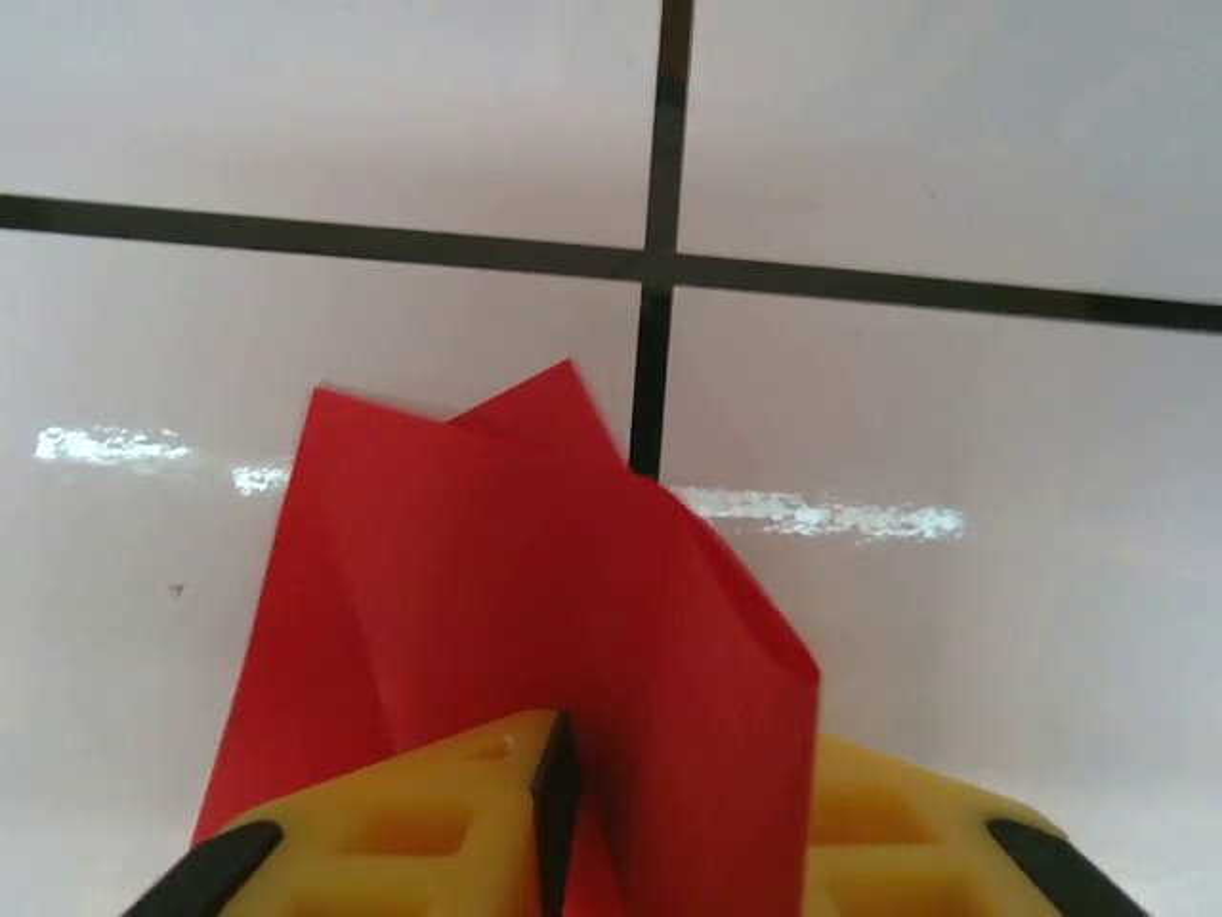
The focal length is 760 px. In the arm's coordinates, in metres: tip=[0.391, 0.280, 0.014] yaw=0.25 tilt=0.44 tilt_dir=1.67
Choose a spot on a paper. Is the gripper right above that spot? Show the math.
Paper: pixel (533, 593)
Where the gripper would land: (627, 745)
Gap right in the picture ~ -0.010 m
Gap up in the picture ~ 0.020 m
Picture right, in the arm's axes = (cos(yaw), sin(yaw)) = (cos(0.25), sin(0.25)) = (0.969, 0.247)
Picture up, in the arm's axes = (-sin(yaw), cos(yaw)) = (-0.247, 0.969)
Move = gap right * picture right + gap up * picture up = -0.010 * (0.969, 0.247) + 0.020 * (-0.247, 0.969) = (-0.015, 0.017) m
New position = tip + move = (0.391, 0.280) + (-0.015, 0.017) = (0.376, 0.297) m
Distance to move = sqrt((-0.015)**2 + 0.017**2) = 0.023 m
Lined up (within 0.02 m)? 0.023 >= 0.02, so no
